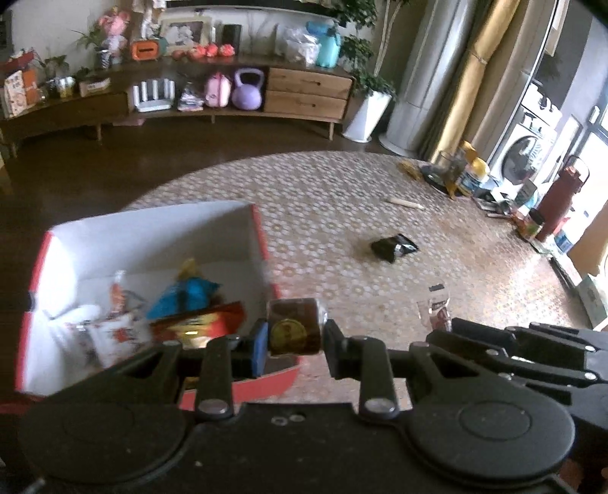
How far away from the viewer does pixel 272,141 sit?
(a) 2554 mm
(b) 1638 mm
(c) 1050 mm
b
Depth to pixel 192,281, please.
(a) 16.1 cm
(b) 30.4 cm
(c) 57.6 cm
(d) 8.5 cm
b
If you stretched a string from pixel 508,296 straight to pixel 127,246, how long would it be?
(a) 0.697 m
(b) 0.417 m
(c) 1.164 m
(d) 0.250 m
a
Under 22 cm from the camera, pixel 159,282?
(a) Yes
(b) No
b
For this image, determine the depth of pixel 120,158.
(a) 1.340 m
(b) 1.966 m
a
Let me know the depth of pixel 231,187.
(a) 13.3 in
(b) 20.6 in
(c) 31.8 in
b
